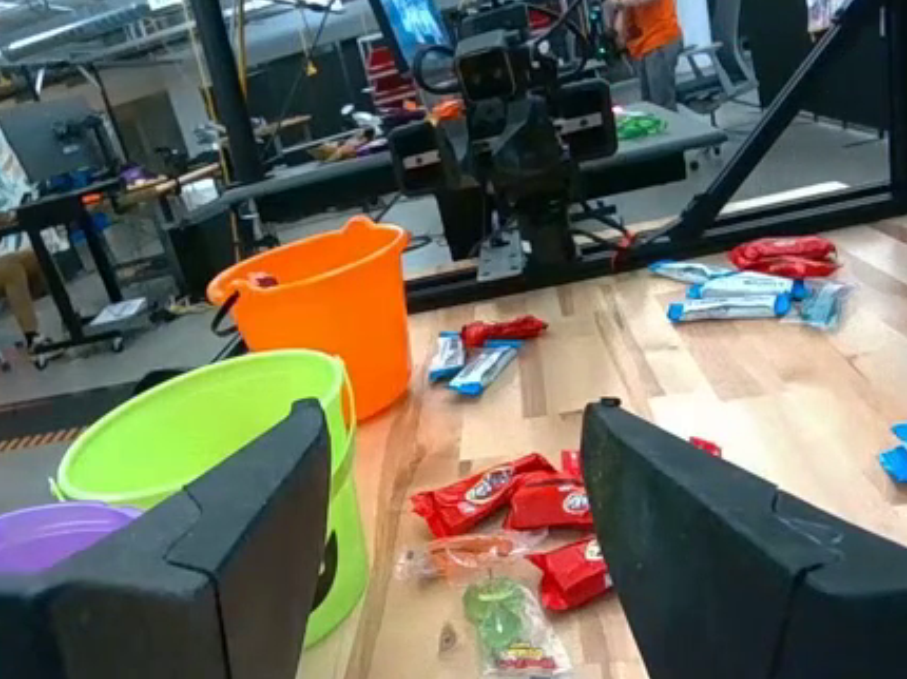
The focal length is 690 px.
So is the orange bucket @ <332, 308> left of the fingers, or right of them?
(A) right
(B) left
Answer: B
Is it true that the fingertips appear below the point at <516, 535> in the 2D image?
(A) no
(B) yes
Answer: A
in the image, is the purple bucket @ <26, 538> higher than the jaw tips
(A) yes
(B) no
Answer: B
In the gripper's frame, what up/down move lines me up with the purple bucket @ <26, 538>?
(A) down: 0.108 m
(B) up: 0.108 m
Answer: A
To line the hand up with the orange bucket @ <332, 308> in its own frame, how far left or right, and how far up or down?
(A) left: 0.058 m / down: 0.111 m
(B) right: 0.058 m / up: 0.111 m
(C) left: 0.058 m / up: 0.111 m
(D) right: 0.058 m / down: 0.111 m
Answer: A
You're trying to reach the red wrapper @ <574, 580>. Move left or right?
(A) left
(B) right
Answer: B
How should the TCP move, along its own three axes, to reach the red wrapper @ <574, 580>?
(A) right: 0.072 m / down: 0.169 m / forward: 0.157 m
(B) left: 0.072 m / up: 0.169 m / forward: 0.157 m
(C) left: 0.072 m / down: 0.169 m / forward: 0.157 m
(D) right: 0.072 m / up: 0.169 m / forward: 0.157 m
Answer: A
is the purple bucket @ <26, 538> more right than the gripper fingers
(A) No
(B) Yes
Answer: A
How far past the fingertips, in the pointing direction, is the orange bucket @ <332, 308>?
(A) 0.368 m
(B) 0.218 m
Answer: A
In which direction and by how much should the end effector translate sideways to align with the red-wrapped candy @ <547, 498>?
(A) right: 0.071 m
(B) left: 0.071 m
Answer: A
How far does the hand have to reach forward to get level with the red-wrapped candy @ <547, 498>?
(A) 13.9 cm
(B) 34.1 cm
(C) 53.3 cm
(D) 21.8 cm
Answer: D
